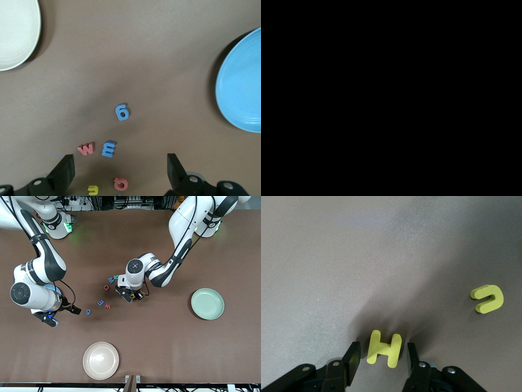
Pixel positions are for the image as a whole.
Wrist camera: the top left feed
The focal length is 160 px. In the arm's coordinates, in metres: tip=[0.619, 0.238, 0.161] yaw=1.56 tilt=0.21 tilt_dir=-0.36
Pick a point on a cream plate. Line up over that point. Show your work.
Cream plate: at (16, 32)
Where the gripper would land: (130, 103)
Gap right in the image ≈ -0.204 m
Gap up in the image ≈ 0.138 m
Image right, in the arm's axes = (cos(yaw), sin(yaw)) = (cos(1.56), sin(1.56)) = (0.011, 1.000)
Image up, in the arm's axes = (-sin(yaw), cos(yaw)) = (-1.000, 0.011)
Move = gap right * image right + gap up * image up = -0.204 * (0.011, 1.000) + 0.138 * (-1.000, 0.011) = (-0.140, -0.202) m
Goal = tip + move = (0.619, 0.238) + (-0.140, -0.202) = (0.479, 0.036) m
Length of the move = sqrt((-0.140)^2 + (-0.202)^2) = 0.246 m
Lined up before moving (within 0.02 m)? 0.246 >= 0.02, so no
